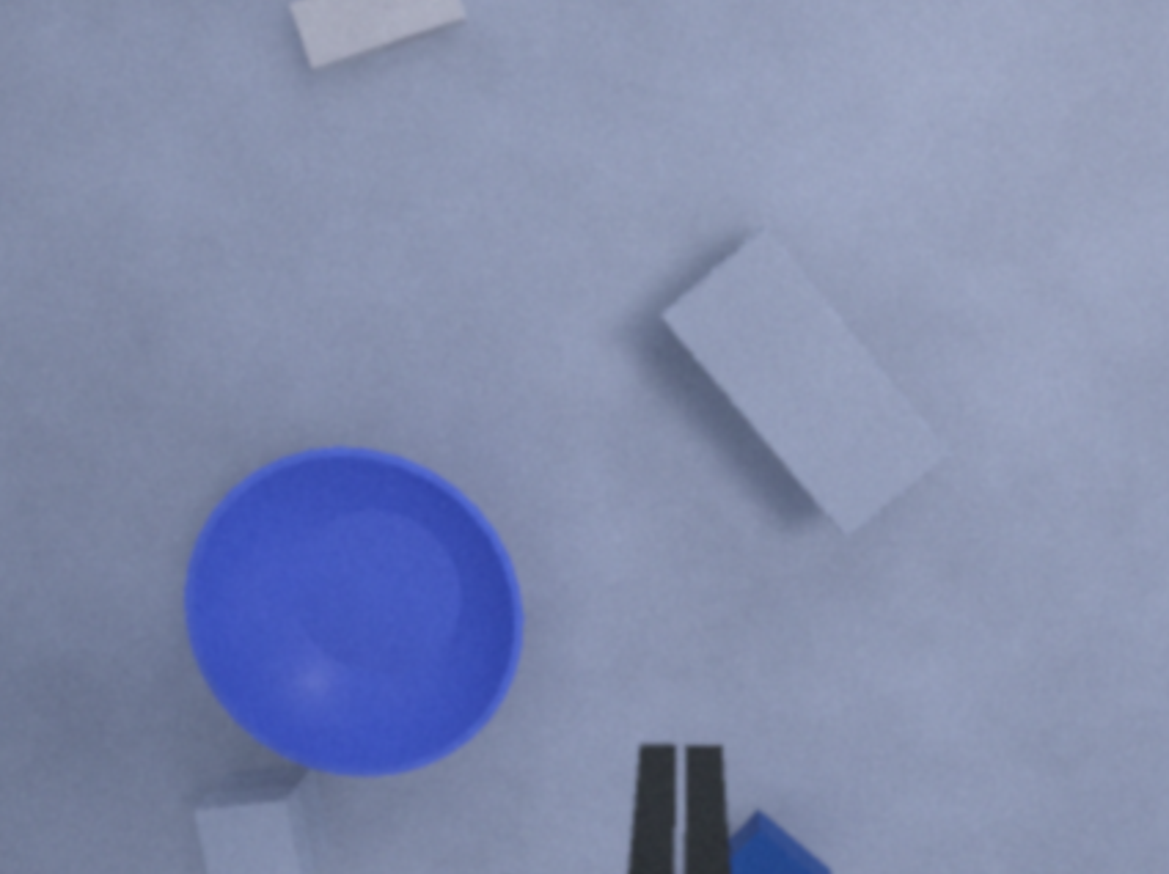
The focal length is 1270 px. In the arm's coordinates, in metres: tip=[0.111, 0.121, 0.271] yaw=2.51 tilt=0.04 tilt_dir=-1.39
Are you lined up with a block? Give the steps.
Block: at (378, 12)
Going straight down, the gripper lands at: (708, 445)
Gap right in the image: about -0.107 m
Gap up in the image: about 0.140 m
Image right, in the arm's axes = (cos(yaw), sin(yaw)) = (cos(2.51), sin(2.51)) = (-0.807, 0.590)
Image up, in the arm's axes = (-sin(yaw), cos(yaw)) = (-0.590, -0.807)
Move = gap right * image right + gap up * image up = -0.107 * (-0.807, 0.590) + 0.140 * (-0.590, -0.807) = (0.004, -0.176) m
New position = tip + move = (0.111, 0.121) + (0.004, -0.176) = (0.115, -0.055) m
Distance to move = sqrt(0.004^2 + (-0.176)^2) = 0.176 m
Lined up (within 0.02 m)? 0.176 >= 0.02, so no
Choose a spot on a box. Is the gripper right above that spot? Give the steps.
Box: at (804, 383)
Going straight down, the gripper lands at: (708, 445)
Gap right in the image: about 0.029 m
Gap up in the image: about 0.027 m
Image right, in the arm's axes = (cos(yaw), sin(yaw)) = (cos(2.51), sin(2.51)) = (-0.807, 0.590)
Image up, in the arm's axes = (-sin(yaw), cos(yaw)) = (-0.590, -0.807)
Move = gap right * image right + gap up * image up = 0.029 * (-0.807, 0.590) + 0.027 * (-0.590, -0.807) = (-0.039, -0.005) m
New position = tip + move = (0.111, 0.121) + (-0.039, -0.005) = (0.072, 0.116) m
Distance to move = sqrt((-0.039)^2 + (-0.005)^2) = 0.039 m
Lined up (within 0.02 m)? 0.039 >= 0.02, so no
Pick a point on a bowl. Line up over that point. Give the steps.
Bowl: at (353, 611)
Going straight down, the gripper lands at: (708, 445)
Gap right in the image: about -0.128 m
Gap up in the image: about -0.061 m
Image right, in the arm's axes = (cos(yaw), sin(yaw)) = (cos(2.51), sin(2.51)) = (-0.807, 0.590)
Image up, in the arm's axes = (-sin(yaw), cos(yaw)) = (-0.590, -0.807)
Move = gap right * image right + gap up * image up = -0.128 * (-0.807, 0.590) + (-0.061) * (-0.590, -0.807) = (0.139, -0.026) m
New position = tip + move = (0.111, 0.121) + (0.139, -0.026) = (0.250, 0.095) m
Distance to move = sqrt(0.139^2 + (-0.026)^2) = 0.141 m
Lined up before moving (within 0.02 m)? 0.141 >= 0.02, so no
